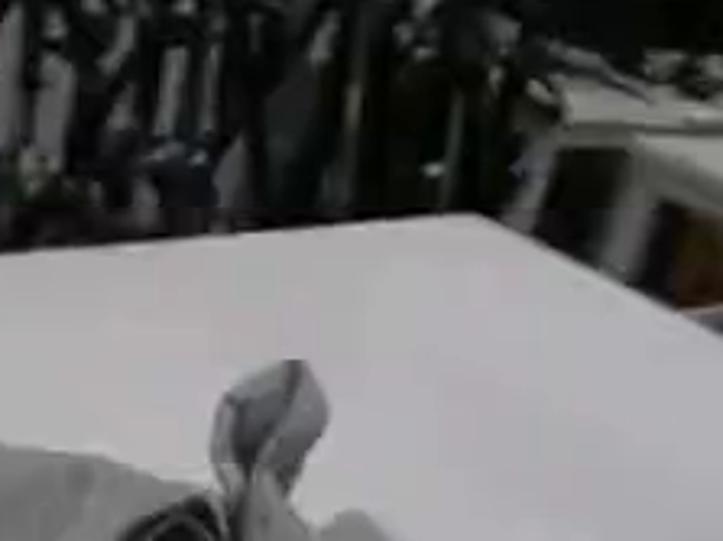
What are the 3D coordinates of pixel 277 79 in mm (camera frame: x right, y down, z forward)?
(-137, -296, 1695)

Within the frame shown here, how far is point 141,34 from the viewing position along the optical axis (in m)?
1.304

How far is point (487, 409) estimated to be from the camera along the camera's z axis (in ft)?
2.299

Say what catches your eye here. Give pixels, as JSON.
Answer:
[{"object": "fabric", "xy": [260, 435]}]

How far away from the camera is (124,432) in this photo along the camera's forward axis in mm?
555

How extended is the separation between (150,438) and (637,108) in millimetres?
1668

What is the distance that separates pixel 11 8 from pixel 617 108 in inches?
45.36

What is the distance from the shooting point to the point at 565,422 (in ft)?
2.342

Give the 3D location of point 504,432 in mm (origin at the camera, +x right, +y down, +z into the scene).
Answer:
(85, 101, 677)

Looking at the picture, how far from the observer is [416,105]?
5.645ft

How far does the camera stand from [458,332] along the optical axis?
2.669ft

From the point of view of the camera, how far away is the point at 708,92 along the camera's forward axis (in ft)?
7.938

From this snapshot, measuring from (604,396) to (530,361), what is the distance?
0.058m

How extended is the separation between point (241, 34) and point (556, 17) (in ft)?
2.368

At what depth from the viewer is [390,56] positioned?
1.707 meters
